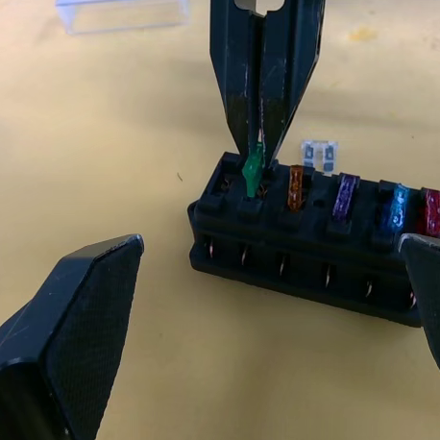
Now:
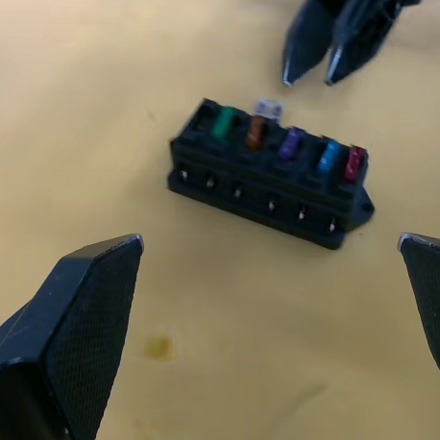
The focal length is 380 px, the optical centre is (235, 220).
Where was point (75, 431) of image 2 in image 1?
on the gripper
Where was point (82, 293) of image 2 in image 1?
on the gripper
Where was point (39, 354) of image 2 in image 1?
on the gripper
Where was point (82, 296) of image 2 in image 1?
on the gripper
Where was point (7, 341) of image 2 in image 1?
on the gripper
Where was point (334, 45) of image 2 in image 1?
moved
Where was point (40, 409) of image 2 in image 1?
on the gripper
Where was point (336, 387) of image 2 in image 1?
out of view
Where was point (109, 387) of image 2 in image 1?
on the gripper
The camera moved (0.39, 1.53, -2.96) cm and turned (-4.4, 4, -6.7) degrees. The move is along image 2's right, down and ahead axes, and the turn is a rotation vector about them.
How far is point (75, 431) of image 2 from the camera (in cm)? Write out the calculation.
Same point in image 1: it moves with the camera, so can't triangulate
Estimated depth ~ 6.4 cm
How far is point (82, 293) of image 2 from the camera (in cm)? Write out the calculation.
Same point in image 1: it moves with the camera, so can't triangulate
Estimated depth ~ 6.7 cm
